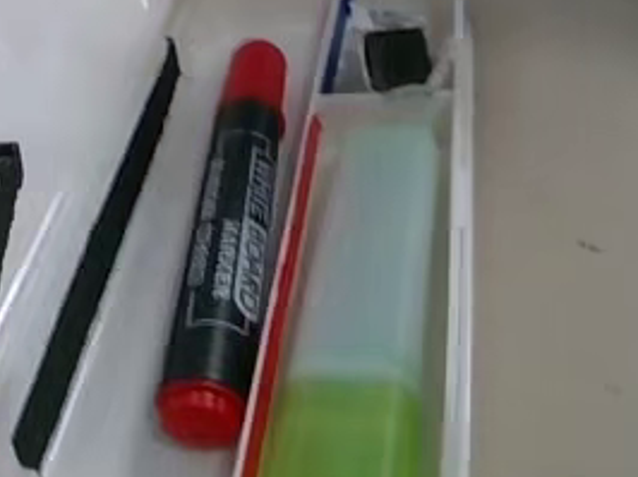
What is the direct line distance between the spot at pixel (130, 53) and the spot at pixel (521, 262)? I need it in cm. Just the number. 14.0
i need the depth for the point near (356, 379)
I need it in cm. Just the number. 20.2
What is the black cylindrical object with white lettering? A whiteboard marker
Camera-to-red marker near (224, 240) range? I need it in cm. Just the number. 23.0
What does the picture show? A white compartmented tray holds a black marker with red ends beside a pale translucent and green object, with a plain beige surface to the right.
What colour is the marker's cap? The marker's cap is red.
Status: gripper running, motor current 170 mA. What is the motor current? The motor current is 170 mA.
